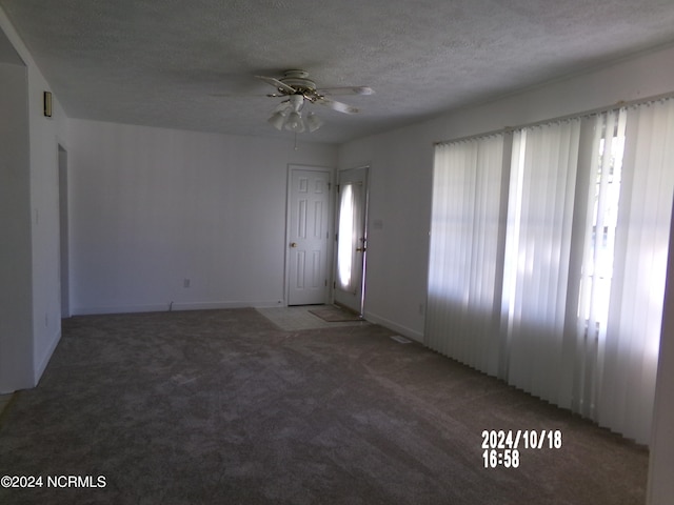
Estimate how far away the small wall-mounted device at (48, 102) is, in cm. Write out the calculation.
Edge pixels: (47, 91), (47, 117)
Actual span ≈ 22.9 cm
Apparent span = 117 - 91 = 26 px
Focal length ≈ 450 px
Distance = focal length × actual span / apparent span = 450 × 22.9 / 26 = 396.3 cm
